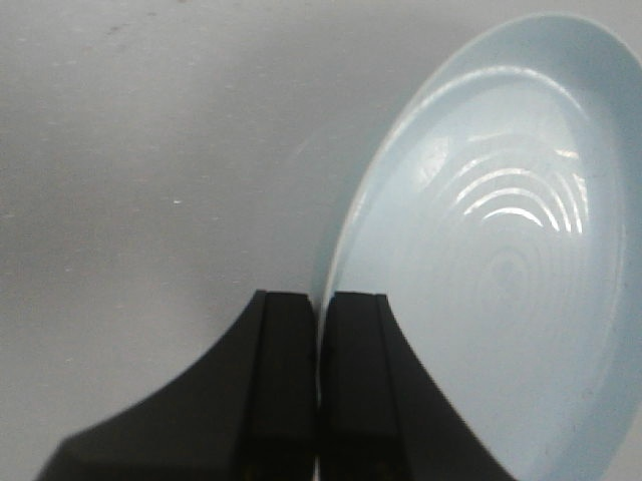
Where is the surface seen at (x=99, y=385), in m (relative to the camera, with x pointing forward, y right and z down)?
(0.178, -0.080, 0.060)

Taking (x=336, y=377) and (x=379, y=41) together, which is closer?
(x=336, y=377)

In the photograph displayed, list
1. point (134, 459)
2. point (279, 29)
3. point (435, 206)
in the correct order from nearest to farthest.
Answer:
point (134, 459) < point (435, 206) < point (279, 29)

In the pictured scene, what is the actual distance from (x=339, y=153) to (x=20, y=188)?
0.374 feet

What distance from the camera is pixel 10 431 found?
17.2 centimetres

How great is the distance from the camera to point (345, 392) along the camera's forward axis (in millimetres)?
81

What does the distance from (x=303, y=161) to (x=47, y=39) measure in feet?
0.320

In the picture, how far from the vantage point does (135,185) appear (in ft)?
0.584

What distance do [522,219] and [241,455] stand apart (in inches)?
5.79

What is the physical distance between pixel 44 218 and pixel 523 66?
0.571ft

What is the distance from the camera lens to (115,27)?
0.174m

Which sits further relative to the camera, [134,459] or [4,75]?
[4,75]

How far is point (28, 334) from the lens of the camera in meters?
0.172

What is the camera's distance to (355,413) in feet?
0.251

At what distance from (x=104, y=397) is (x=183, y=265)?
2.14 inches

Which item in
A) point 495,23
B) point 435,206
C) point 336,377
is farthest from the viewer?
point 495,23

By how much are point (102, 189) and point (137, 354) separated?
2.40 inches

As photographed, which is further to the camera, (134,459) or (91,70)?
(91,70)

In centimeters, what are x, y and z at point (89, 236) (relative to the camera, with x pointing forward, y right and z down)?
(17.5, -8.2, 0.7)

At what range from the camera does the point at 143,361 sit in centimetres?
18.1

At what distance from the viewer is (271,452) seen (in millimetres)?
71

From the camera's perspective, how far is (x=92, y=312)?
0.177m

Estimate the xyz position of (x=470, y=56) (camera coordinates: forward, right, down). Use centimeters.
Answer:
(16.0, 4.8, -5.2)
